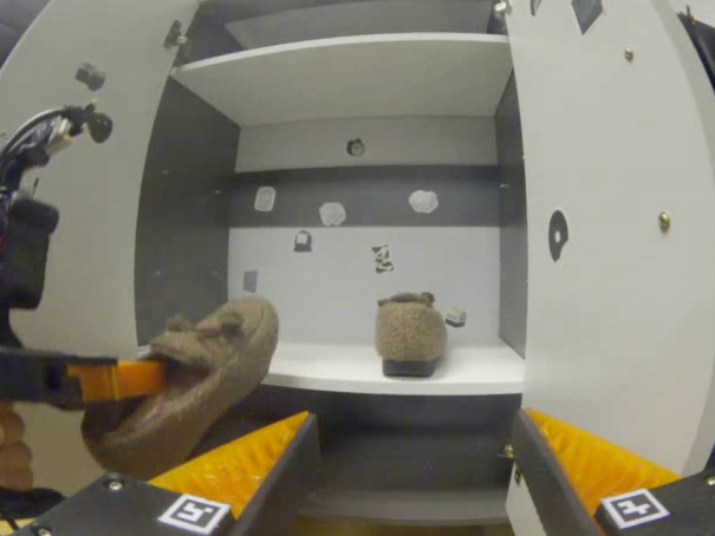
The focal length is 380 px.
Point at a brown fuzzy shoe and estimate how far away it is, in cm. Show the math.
Position in the image: (408, 321)
Edges: (376, 335), (446, 335)
Apparent size = 446 - 376 = 70 px
Real size ~ 7.5 cm
Distance from the camera = focal length * real size / apparent size = 380 * 7.5 / 70 = 40.7 cm
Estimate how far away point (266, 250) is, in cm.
65.6
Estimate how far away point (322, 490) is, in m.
0.39
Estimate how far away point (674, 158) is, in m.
0.13
